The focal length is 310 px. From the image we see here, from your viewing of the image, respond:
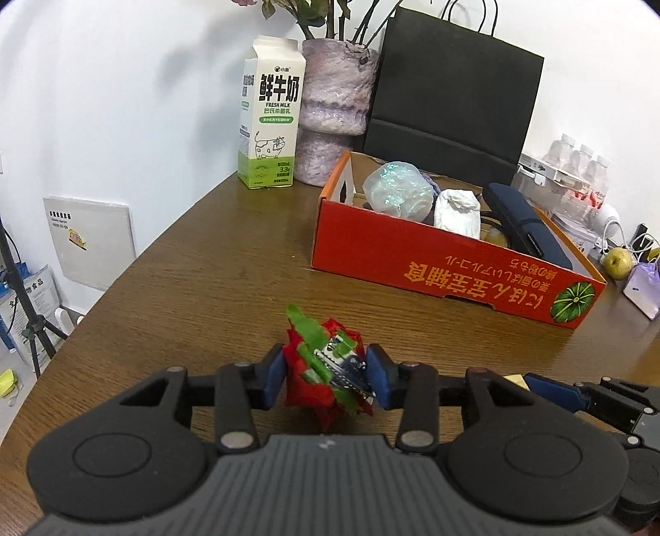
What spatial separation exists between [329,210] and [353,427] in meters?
0.166

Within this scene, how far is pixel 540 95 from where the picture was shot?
16.73 inches

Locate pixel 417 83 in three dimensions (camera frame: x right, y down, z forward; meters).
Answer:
(0.133, -0.285, 0.381)

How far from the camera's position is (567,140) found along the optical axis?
0.435m

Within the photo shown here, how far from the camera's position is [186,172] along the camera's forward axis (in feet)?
1.987

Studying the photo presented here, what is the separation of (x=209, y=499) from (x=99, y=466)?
0.026 meters

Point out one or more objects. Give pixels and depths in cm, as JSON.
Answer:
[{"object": "wooden table", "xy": [185, 268], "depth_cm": 25.9}, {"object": "red-and-green flower clip", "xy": [325, 363], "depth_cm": 13.7}]

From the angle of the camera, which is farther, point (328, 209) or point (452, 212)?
point (452, 212)

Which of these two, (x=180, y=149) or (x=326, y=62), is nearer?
(x=326, y=62)

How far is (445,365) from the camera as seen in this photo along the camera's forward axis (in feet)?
0.702

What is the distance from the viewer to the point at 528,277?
0.249 meters

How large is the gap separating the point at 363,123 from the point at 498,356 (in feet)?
1.226

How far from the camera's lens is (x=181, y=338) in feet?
0.644

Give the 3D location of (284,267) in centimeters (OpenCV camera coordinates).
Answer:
(-4.1, -0.6, 28.6)

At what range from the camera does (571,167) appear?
1.541ft

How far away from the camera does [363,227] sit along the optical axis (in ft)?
0.826

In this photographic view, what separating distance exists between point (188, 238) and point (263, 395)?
0.828 ft

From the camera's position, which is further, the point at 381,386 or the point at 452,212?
the point at 452,212
